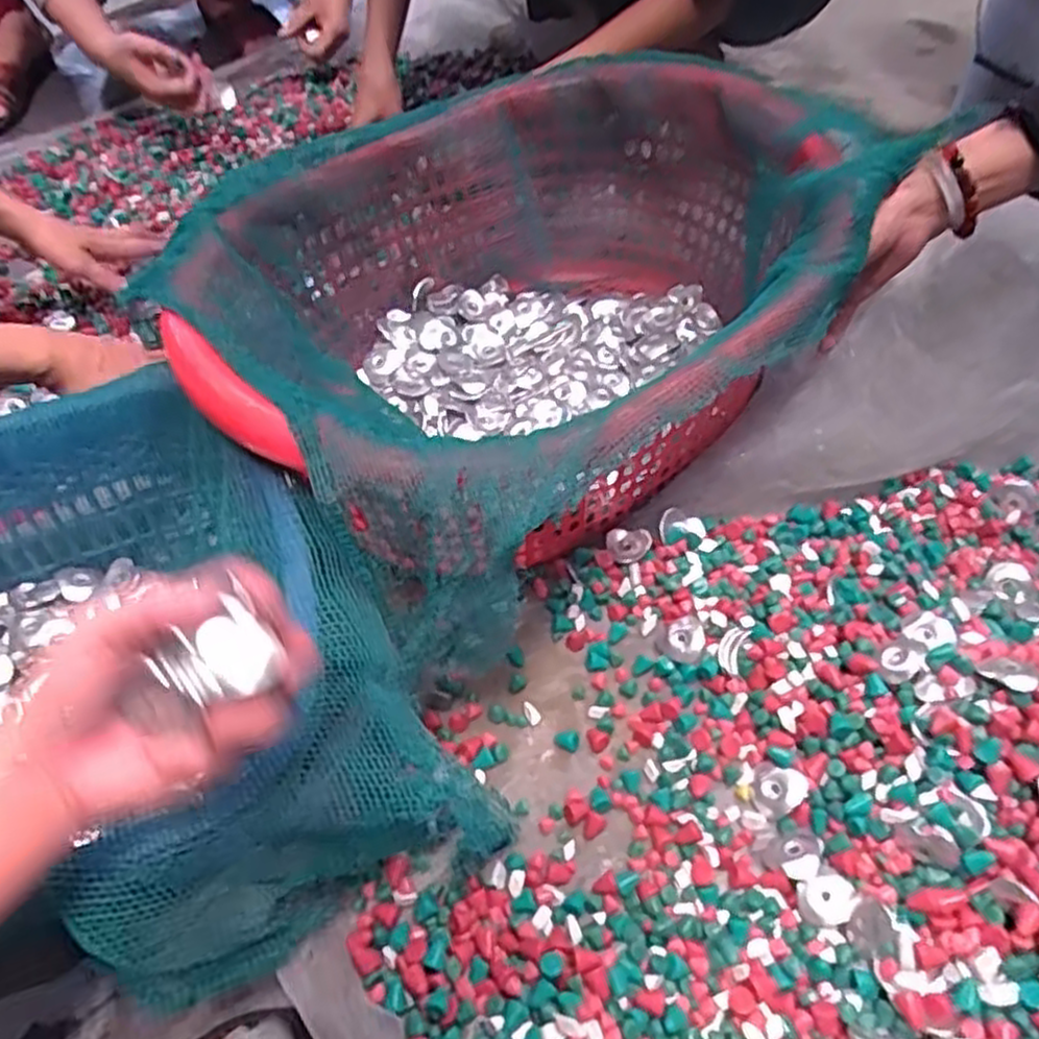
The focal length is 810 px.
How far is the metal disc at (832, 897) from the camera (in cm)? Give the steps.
Opposite edges: (797, 898), (860, 898)
Real span ≈ 3.8 cm
Span in the image = 860 − 797 = 63 px
Depth = focal length × real span ÷ span in the image = 810 × 3.8 ÷ 63 = 48.9 cm
